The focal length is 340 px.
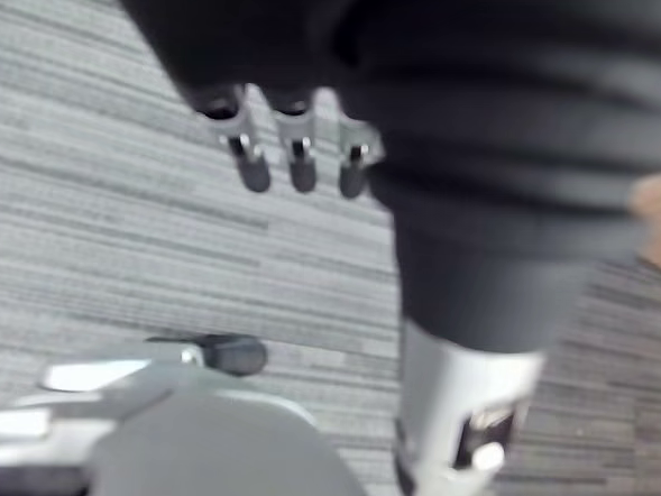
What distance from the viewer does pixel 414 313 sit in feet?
0.208

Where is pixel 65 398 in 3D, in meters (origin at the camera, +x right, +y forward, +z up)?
(-0.059, 0.077, -0.034)

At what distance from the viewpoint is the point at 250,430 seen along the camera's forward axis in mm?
99

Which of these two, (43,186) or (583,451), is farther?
(583,451)

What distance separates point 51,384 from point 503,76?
0.562 ft

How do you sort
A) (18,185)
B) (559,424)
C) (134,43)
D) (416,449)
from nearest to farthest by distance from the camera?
(416,449) → (18,185) → (134,43) → (559,424)

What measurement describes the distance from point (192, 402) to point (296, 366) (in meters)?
0.499

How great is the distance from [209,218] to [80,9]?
1.321ft

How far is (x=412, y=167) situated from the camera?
4.9 cm

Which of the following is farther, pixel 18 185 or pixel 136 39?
pixel 136 39

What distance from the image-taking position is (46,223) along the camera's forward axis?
1.708 ft

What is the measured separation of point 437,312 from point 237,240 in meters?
0.556

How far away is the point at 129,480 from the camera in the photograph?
55 mm

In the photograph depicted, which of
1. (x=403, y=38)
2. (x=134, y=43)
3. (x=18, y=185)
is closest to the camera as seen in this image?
(x=403, y=38)

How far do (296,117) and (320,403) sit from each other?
1.783 ft

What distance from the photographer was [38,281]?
0.506m

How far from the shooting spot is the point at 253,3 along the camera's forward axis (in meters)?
0.051

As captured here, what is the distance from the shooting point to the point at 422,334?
0.210 ft

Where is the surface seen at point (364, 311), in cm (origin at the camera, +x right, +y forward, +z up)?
(6.3, 62.5, -11.7)

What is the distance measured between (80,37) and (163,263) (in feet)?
1.288

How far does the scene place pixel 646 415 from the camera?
0.781 meters

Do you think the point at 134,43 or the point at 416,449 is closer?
the point at 416,449

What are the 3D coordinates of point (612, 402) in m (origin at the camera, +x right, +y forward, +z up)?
(0.668, 0.757, -0.366)
